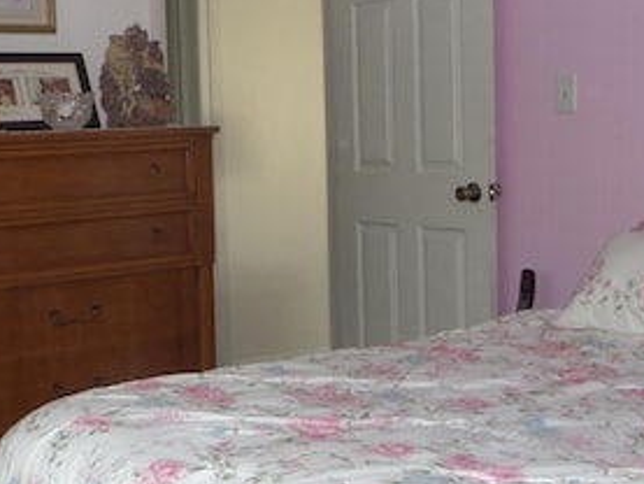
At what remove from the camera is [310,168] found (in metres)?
5.39

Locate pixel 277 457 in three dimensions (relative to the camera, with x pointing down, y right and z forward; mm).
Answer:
(311, -65, 1675)

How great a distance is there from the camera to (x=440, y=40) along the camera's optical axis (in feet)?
12.0

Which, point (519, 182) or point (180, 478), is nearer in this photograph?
point (180, 478)

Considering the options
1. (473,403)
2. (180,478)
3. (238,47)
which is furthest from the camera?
(238,47)

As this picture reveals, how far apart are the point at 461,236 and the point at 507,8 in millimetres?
712

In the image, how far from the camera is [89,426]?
1.88 metres

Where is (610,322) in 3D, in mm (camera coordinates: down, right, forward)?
(177, 635, 2659)

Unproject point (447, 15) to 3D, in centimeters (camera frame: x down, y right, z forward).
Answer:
(-70, 38, 362)

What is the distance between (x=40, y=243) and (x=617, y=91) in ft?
5.40

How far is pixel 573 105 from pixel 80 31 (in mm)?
1492

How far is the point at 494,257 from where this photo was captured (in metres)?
3.55

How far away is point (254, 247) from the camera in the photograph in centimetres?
533

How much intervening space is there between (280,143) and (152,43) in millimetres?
2075

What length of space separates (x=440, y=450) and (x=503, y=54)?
7.03ft

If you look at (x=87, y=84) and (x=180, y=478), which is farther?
(x=87, y=84)

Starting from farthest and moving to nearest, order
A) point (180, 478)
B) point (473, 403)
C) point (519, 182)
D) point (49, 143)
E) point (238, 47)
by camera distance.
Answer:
point (238, 47)
point (519, 182)
point (49, 143)
point (473, 403)
point (180, 478)

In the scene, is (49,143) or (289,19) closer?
(49,143)

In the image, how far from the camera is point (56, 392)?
3040mm

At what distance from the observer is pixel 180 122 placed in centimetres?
522

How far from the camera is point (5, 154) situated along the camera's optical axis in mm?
2877

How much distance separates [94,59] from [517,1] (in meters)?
1.31

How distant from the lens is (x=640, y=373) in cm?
227
